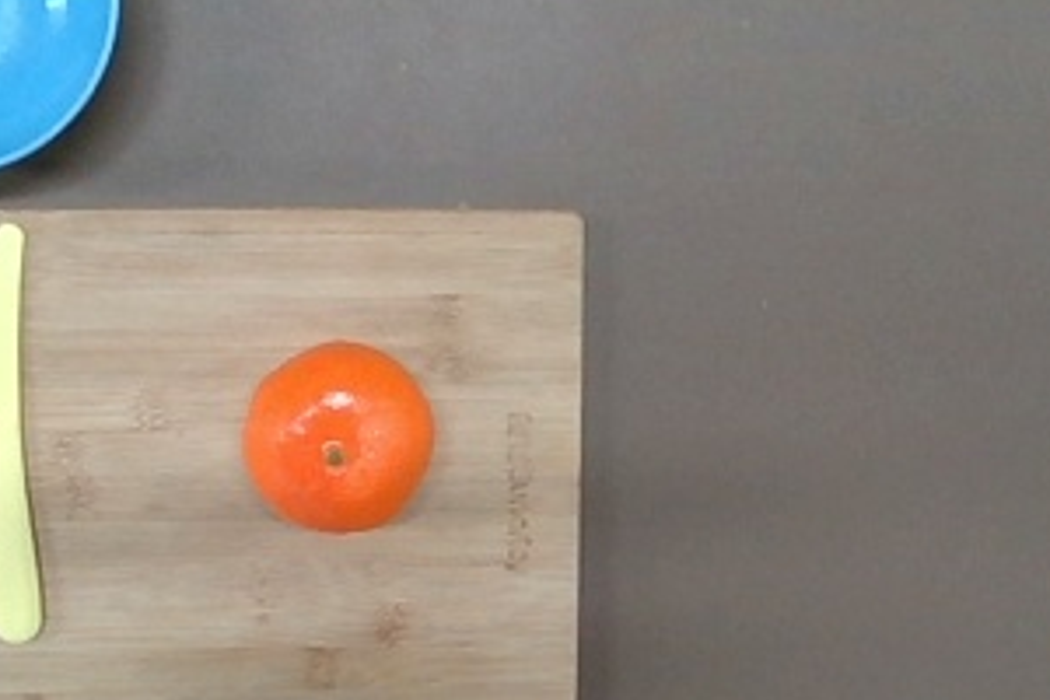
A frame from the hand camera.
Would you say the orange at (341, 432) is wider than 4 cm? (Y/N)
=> Y
